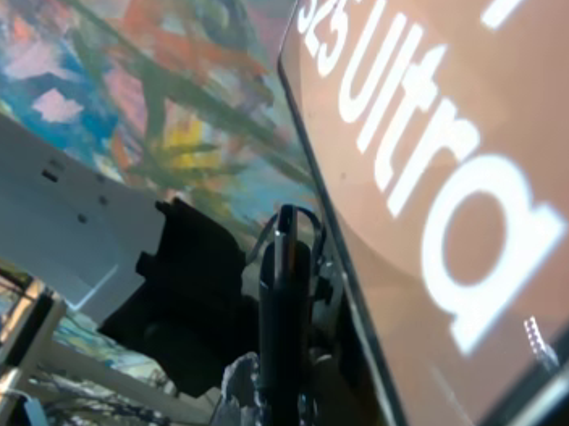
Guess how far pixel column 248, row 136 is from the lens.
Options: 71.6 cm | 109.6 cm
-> 109.6 cm
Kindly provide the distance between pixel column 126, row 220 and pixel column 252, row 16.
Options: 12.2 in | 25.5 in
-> 25.5 in
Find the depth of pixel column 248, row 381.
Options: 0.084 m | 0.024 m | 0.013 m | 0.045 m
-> 0.084 m
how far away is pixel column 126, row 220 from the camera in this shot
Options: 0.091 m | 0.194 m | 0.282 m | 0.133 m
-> 0.282 m
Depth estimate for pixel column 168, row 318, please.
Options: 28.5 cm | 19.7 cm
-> 28.5 cm
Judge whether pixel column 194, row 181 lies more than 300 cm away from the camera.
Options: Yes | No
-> No
